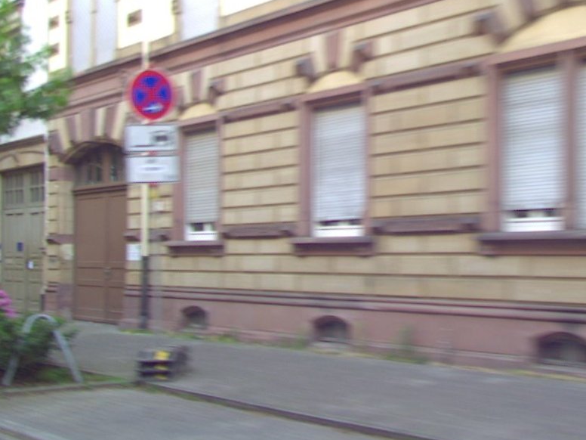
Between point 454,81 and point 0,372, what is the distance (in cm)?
690

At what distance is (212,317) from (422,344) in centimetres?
446

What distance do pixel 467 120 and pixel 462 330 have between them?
254 centimetres

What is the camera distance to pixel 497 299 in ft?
29.0

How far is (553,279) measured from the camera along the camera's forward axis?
329 inches

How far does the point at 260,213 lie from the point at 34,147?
8.07 metres

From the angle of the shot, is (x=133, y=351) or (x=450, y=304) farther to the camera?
(x=133, y=351)

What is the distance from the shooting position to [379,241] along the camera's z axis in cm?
1025

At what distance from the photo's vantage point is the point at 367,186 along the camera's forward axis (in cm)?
1043

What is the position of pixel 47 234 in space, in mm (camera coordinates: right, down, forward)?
(-5285, 317, 17115)

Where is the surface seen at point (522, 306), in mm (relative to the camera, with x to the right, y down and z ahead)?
(2680, 982, 8549)

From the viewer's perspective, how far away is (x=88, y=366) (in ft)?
34.3

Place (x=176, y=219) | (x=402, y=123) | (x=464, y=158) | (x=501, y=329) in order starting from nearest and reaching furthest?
1. (x=501, y=329)
2. (x=464, y=158)
3. (x=402, y=123)
4. (x=176, y=219)

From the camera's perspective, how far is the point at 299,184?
37.6ft

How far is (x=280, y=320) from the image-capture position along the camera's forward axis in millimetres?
11575

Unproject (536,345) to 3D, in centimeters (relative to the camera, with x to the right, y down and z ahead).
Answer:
(281, 142, 843)

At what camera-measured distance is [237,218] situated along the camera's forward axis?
41.1 feet

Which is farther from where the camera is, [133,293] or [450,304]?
[133,293]

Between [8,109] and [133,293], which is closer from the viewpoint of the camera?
[8,109]

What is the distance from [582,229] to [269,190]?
534 centimetres

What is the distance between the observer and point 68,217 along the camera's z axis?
17009mm

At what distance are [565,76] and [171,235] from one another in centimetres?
787

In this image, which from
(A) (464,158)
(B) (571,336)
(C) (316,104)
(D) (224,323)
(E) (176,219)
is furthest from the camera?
(E) (176,219)
